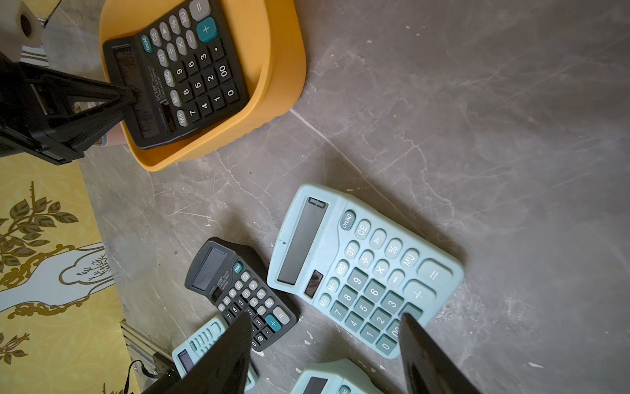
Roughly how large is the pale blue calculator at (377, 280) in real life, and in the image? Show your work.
True size ≈ 14.8 cm
Endpoints: (282, 223), (434, 315)
Size in pixels = √((434 - 282)² + (315 - 223)²) = 178 px
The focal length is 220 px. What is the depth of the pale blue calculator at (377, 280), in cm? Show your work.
Depth = focal length · true size / size in pixels = 220 · 14.8 / 178 = 18.3 cm
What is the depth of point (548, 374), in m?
0.164
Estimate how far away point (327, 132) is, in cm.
21.4
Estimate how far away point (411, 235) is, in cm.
17.8
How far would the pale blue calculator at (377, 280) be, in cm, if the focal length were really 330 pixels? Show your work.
Depth = focal length · true size / size in pixels = 330 · 14.8 / 178 = 27.4 cm
